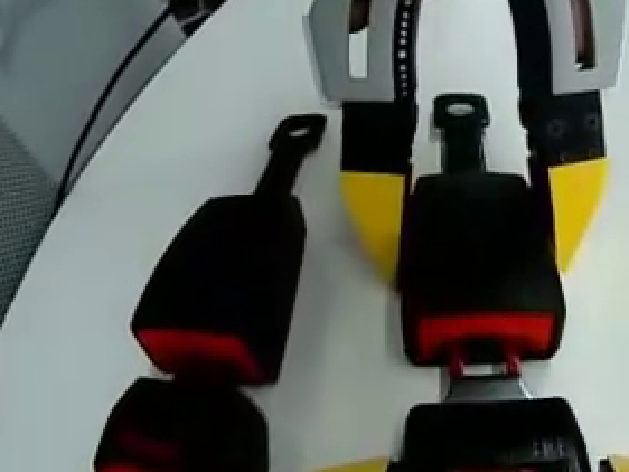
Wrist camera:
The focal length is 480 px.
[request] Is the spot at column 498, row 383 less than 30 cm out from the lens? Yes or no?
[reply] yes
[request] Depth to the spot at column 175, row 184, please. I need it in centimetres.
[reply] 25.6
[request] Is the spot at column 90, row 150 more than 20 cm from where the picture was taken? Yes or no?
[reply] yes
